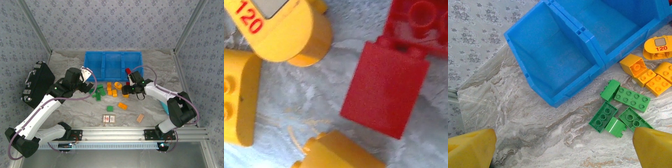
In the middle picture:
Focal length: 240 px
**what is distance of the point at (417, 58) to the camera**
10.8 centimeters

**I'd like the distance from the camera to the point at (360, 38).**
14.6 centimeters

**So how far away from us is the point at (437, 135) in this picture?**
13.1 centimeters

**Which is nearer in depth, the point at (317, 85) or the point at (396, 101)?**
the point at (396, 101)

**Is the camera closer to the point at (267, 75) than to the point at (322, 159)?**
no

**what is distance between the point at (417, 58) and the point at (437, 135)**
5.2 centimeters

